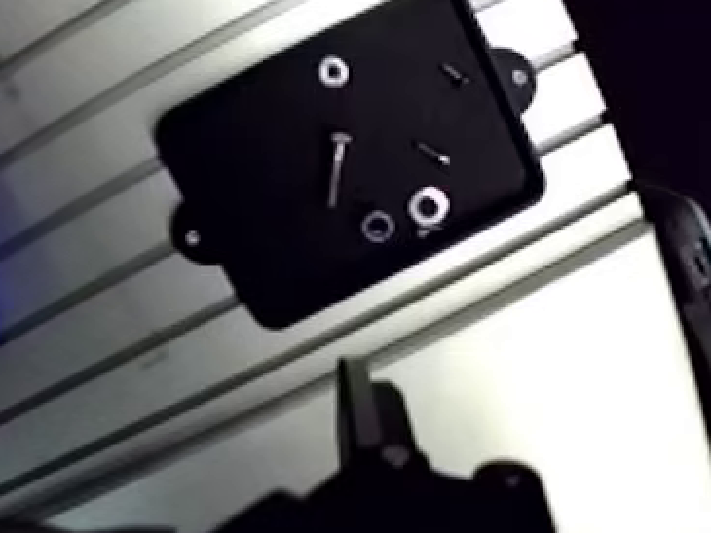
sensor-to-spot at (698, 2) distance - 137.8 centimetres
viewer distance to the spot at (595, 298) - 48.8 centimetres
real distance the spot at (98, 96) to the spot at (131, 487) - 26.7 centimetres
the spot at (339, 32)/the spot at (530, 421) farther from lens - the spot at (530, 421)
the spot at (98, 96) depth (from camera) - 42.3 centimetres
